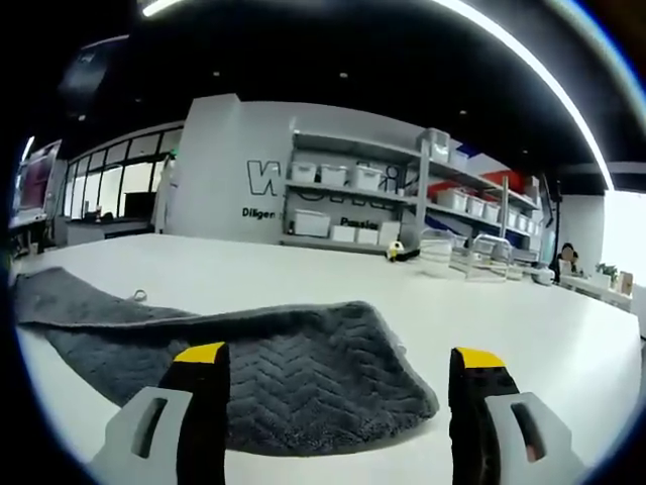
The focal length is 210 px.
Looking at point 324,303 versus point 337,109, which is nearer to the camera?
point 324,303

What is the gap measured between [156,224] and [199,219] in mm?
625

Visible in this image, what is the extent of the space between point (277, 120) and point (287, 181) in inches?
46.44

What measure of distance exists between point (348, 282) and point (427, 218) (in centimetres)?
276.3

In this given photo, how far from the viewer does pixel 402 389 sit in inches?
5.31

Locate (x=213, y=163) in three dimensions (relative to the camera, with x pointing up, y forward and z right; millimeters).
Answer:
(1191, 2326, -1633)

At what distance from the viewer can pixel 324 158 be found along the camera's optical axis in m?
2.574

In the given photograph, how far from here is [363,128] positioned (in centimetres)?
258.1

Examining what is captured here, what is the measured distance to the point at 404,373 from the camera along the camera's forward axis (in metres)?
0.148

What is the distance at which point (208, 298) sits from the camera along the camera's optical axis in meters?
0.291

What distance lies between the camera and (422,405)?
115 millimetres

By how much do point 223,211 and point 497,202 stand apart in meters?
4.376

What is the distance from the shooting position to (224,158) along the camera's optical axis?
2.361 metres

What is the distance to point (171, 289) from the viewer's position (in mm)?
287

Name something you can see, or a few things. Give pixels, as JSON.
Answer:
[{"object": "table", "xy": [302, 265]}]

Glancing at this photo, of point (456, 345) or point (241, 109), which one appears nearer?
point (456, 345)

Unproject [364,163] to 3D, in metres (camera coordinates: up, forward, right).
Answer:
(1.190, 2.658, 0.386)
